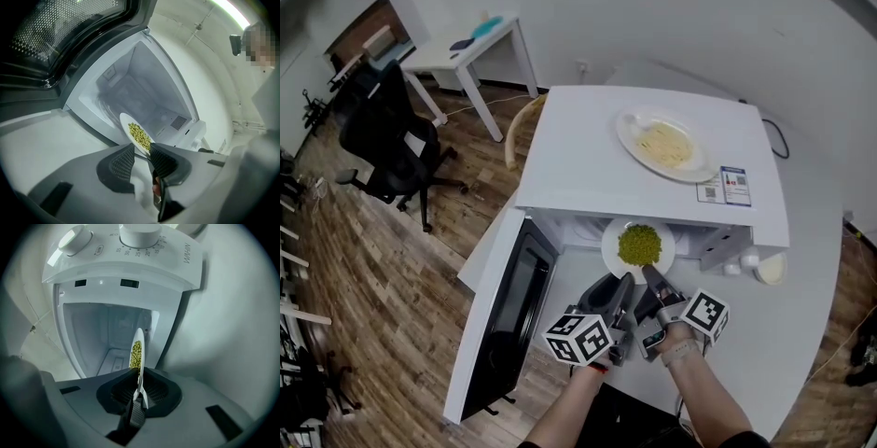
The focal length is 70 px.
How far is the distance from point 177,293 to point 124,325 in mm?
320

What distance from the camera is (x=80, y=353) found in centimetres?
14.2

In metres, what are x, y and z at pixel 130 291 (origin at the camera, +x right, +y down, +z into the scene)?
(-0.014, -0.061, 0.081)

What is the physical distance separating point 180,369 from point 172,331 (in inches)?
3.00

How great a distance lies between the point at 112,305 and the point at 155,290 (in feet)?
0.934

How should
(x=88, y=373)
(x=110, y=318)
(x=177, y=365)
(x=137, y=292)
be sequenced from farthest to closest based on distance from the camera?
1. (x=110, y=318)
2. (x=88, y=373)
3. (x=177, y=365)
4. (x=137, y=292)

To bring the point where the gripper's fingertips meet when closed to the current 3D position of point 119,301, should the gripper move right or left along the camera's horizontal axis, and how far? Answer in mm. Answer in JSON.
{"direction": "left", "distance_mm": 23}

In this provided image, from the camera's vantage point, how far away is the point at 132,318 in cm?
34.9

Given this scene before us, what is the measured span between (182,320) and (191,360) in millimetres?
70

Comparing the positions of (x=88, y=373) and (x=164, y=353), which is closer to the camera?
(x=164, y=353)

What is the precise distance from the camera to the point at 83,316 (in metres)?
0.146

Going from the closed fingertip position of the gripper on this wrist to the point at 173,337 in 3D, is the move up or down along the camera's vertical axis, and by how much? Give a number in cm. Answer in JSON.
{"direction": "up", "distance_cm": 4.9}

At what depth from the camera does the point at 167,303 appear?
90 mm

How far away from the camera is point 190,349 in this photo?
8.3 cm

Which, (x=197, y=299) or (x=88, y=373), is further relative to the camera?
(x=88, y=373)

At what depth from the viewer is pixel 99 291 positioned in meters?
0.076

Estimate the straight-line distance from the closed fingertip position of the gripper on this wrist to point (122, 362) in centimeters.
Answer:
29.7

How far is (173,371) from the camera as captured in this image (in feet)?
0.361

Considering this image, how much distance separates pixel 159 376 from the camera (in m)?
0.077

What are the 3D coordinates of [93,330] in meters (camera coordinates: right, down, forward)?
(-0.182, -0.022, 0.228)

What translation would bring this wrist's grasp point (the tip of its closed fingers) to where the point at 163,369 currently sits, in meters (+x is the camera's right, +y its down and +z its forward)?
(0.063, 0.028, 0.037)

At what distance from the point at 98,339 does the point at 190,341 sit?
1.124ft

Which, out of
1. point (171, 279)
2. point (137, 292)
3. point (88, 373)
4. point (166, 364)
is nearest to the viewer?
point (171, 279)

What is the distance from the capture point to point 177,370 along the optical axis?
10.2 centimetres

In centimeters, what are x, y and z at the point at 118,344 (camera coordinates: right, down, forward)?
(-14.4, 6.1, 42.7)

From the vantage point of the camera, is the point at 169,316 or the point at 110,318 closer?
the point at 169,316

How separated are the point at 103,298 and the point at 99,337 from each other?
26.4 cm
